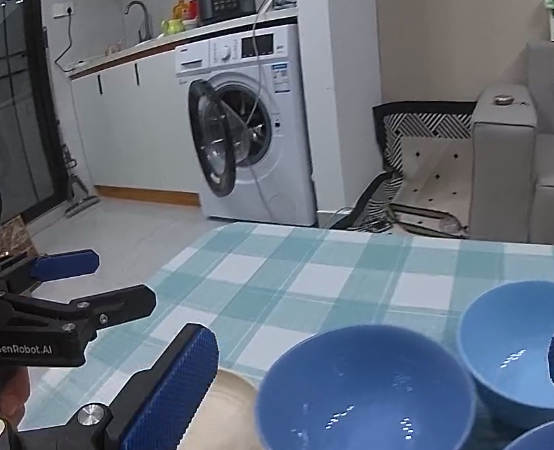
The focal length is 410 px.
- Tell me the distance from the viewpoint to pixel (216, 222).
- 196.9 cm.
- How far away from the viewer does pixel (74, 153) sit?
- 254.1 cm.
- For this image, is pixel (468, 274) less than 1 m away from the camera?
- Yep.
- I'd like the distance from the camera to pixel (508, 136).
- 93.1 cm.
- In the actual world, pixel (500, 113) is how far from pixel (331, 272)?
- 79.6 cm.
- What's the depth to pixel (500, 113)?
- 101.2 cm.
